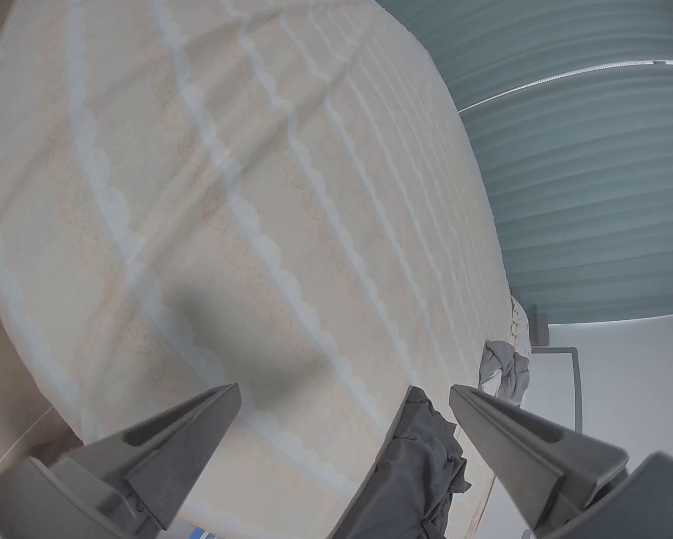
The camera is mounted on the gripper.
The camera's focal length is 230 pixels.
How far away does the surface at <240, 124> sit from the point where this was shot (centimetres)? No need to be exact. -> 15 centimetres, roughly.
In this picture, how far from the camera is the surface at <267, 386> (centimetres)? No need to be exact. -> Roughly 14 centimetres from the viewpoint.
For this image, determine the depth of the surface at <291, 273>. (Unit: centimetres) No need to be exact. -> Approximately 17 centimetres.
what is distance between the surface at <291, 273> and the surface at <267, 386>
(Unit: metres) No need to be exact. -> That's roughly 0.08 metres.
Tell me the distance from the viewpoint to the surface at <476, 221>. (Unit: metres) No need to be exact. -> It's about 0.67 metres away.
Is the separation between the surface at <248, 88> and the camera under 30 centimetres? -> yes
